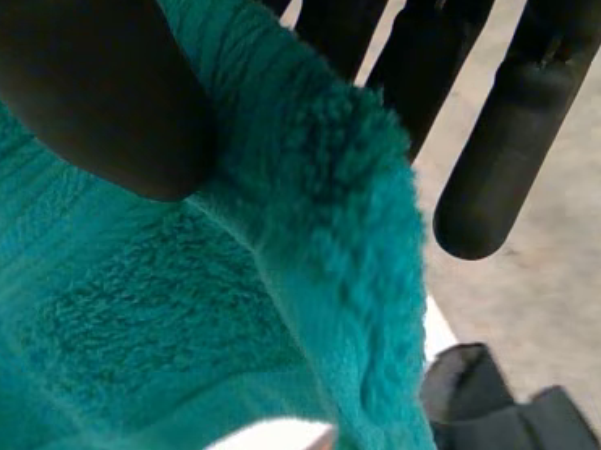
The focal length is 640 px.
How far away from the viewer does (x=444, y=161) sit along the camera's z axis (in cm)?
70.0

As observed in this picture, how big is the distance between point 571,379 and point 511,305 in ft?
0.324

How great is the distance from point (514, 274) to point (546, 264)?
0.035 metres

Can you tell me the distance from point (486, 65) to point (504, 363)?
324 millimetres

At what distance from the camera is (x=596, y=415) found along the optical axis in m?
0.678

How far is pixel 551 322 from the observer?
2.231ft

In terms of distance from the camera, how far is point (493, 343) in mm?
720

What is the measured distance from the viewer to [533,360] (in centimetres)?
70.0

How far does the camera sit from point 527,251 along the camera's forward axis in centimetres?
67.6

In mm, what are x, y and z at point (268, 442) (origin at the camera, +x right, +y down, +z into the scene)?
(-23, 156, 454)

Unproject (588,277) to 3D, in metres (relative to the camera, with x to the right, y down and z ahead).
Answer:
(0.289, 0.053, 0.650)

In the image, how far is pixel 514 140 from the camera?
0.133 m

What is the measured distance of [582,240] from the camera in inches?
25.41

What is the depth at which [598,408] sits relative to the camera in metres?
0.676

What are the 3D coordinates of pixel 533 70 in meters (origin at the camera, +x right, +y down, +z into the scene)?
(0.047, -0.031, 0.132)
